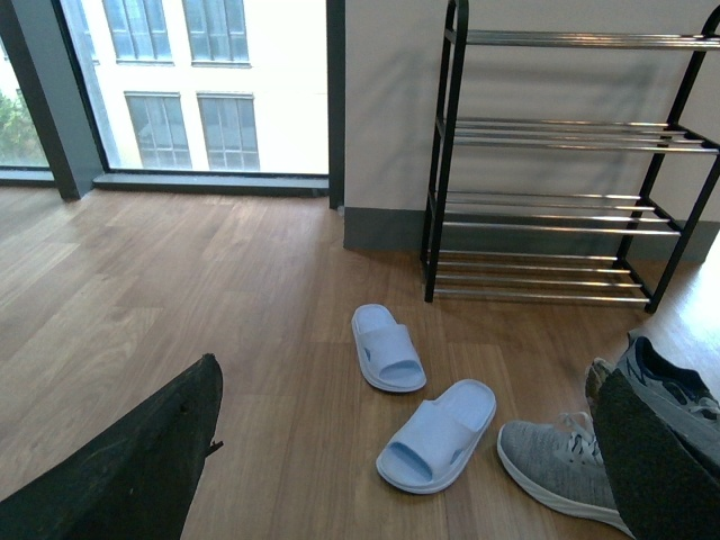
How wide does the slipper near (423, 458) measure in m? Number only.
0.092

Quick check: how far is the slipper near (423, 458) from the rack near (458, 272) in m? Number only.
0.518

